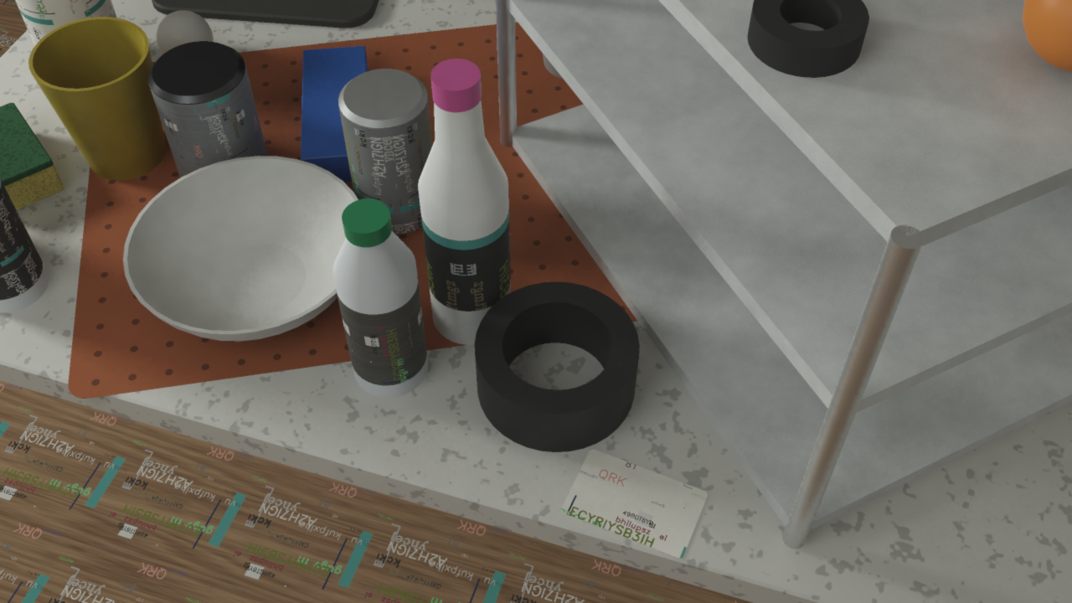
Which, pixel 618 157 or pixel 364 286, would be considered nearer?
pixel 364 286

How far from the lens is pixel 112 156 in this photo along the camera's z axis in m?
0.928

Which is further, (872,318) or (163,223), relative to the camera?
(163,223)

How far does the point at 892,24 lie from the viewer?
0.617 m

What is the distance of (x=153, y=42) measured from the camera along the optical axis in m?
1.072

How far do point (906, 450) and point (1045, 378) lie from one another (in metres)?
0.127

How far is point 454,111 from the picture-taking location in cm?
68.9

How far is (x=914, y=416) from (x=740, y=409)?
121 mm

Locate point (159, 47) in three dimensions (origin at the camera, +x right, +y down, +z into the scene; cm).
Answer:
(-33.9, -22.9, 102.3)

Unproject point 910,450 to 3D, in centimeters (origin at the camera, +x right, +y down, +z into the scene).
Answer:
(25.5, 10.1, 77.3)

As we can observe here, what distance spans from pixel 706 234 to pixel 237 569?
1.267m

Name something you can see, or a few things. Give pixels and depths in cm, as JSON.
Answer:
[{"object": "can", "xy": [388, 141], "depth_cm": 83.2}]

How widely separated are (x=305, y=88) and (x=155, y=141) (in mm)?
133

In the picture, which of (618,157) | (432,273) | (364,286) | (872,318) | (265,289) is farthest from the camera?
(618,157)

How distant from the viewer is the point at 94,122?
893 millimetres

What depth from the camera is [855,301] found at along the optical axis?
67.5 cm

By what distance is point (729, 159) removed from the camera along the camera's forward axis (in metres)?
0.752

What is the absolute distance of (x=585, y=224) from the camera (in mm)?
906
